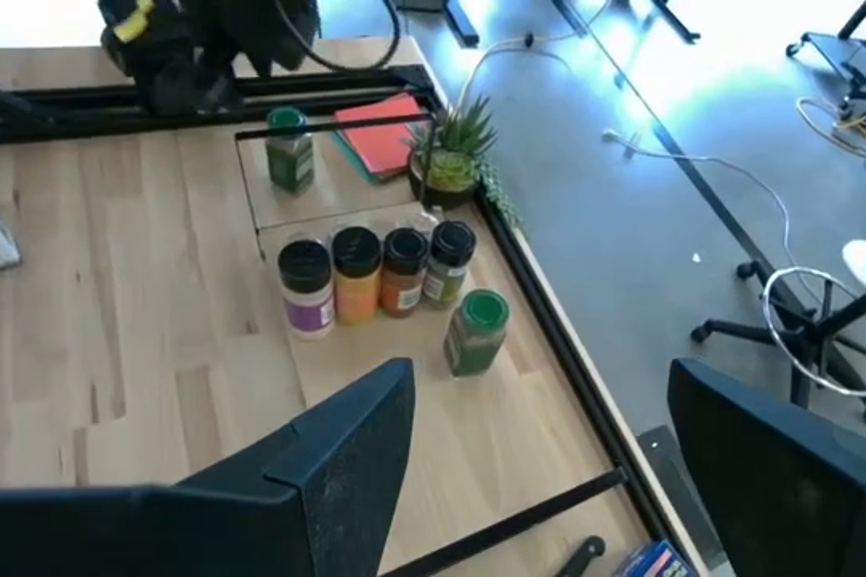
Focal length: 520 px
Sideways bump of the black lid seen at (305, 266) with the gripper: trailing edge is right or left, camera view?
right
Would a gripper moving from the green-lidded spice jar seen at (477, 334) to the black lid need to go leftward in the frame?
yes
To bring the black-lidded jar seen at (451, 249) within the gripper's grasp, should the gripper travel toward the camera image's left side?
yes
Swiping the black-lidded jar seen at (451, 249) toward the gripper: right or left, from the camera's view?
right
